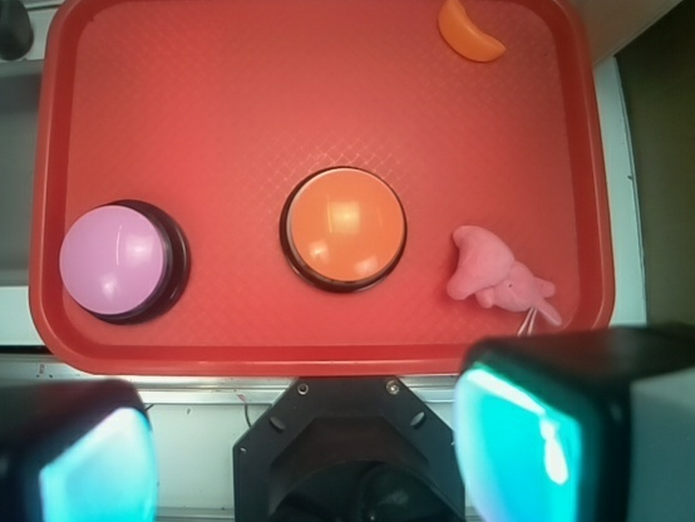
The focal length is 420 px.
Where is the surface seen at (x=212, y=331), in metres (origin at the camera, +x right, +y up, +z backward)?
(-0.094, -0.050, -0.283)

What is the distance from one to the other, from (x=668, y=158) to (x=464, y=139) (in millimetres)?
153

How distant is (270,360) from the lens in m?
0.276

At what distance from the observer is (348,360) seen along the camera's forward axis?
28.3 cm

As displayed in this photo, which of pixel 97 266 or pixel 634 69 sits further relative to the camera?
pixel 634 69

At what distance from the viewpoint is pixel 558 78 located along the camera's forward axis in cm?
33.2

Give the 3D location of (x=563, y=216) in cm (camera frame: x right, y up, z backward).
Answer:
(16.4, 3.4, -32.0)

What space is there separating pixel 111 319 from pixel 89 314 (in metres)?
0.029

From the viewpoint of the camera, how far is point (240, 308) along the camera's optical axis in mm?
286

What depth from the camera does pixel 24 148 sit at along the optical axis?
28.9 centimetres

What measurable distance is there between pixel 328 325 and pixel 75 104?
0.828 feet

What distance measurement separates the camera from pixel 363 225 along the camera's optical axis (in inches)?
10.42

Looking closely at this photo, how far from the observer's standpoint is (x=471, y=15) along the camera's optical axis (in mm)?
329

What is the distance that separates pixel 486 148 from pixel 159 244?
0.245 m

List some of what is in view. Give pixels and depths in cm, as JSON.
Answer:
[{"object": "small pink plush toy", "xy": [497, 274], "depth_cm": 29.1}, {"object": "orange wedge", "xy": [471, 30], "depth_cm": 31.1}, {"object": "orange-topped button", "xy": [344, 227], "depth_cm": 26.3}]

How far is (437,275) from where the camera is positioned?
305 millimetres
